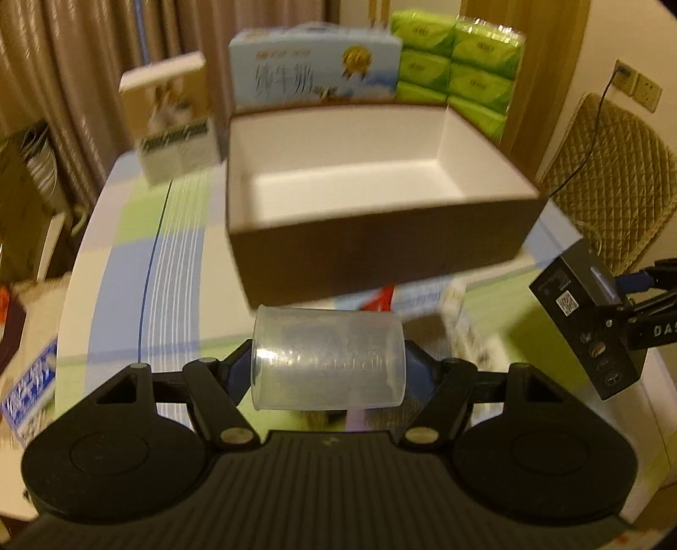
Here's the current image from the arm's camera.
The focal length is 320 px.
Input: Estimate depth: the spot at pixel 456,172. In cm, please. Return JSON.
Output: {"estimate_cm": 47.0}
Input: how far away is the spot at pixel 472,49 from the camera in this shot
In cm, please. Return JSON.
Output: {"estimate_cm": 44.2}
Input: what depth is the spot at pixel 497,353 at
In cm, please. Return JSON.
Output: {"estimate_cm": 24.9}
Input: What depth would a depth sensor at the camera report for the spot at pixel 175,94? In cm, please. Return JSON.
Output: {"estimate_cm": 36.8}
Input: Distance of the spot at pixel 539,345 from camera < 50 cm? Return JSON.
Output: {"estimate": true}
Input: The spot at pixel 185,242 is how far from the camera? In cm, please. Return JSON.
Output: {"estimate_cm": 38.5}
